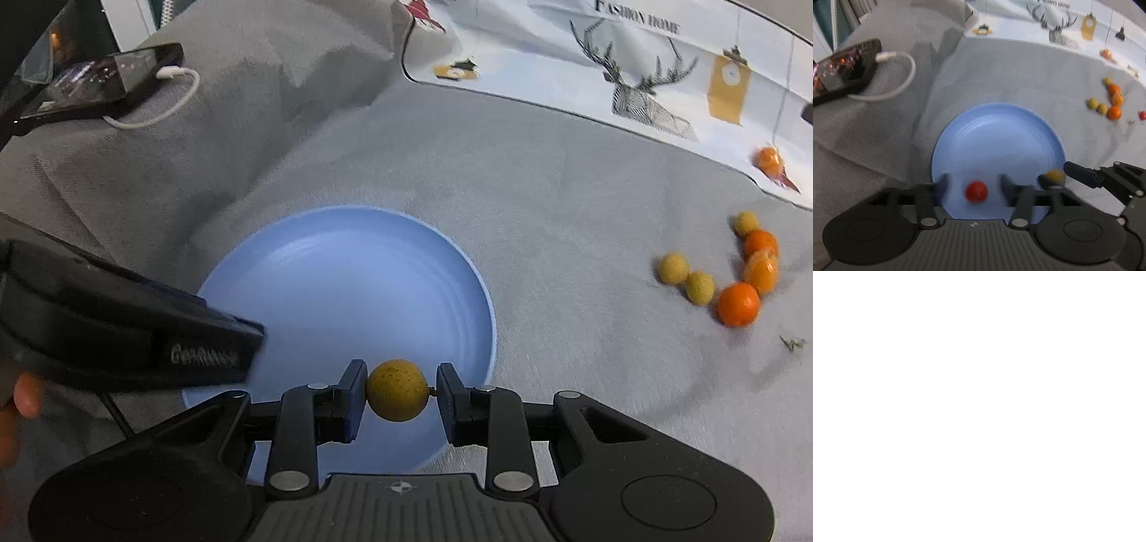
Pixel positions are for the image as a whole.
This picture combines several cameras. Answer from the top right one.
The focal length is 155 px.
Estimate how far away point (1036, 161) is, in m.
0.222
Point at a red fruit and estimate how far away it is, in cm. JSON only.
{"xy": [976, 191], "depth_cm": 19.2}
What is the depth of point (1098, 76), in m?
0.306
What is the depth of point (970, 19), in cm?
36.9
